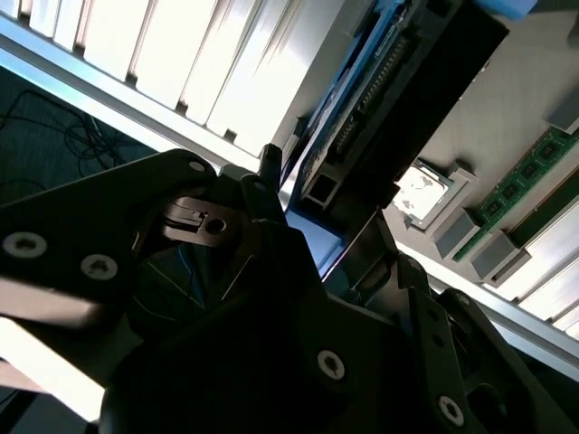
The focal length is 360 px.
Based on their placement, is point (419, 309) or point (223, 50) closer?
point (419, 309)

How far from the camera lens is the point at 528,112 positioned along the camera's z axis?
0.227 meters

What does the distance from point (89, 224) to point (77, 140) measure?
132.8 centimetres

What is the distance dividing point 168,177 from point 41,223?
34mm

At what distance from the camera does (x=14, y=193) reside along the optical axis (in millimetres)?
1307

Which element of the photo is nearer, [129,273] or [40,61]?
[129,273]

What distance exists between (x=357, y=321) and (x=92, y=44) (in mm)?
261

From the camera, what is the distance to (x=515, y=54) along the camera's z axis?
0.213 meters

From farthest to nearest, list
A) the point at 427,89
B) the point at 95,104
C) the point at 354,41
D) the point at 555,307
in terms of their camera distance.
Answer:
the point at 555,307, the point at 95,104, the point at 354,41, the point at 427,89

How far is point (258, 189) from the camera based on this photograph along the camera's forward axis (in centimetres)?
11.5

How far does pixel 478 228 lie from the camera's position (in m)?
0.245

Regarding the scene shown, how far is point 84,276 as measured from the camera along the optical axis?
0.207ft

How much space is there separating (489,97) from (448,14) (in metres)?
0.172

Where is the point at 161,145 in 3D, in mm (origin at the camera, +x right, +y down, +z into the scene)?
(-97, -54, 274)

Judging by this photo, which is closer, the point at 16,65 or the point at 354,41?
the point at 354,41

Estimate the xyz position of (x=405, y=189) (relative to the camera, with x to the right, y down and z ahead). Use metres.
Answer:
(0.083, -0.018, 0.254)

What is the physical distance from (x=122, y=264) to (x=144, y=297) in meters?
1.565

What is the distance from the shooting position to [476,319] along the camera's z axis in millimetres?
106

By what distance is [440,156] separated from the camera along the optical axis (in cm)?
24.6

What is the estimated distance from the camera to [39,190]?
1294 millimetres

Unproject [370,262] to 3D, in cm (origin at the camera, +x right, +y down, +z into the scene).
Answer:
(2.9, 1.7, 12.6)

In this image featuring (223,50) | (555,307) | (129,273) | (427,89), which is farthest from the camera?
(555,307)

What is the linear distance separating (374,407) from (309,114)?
204mm
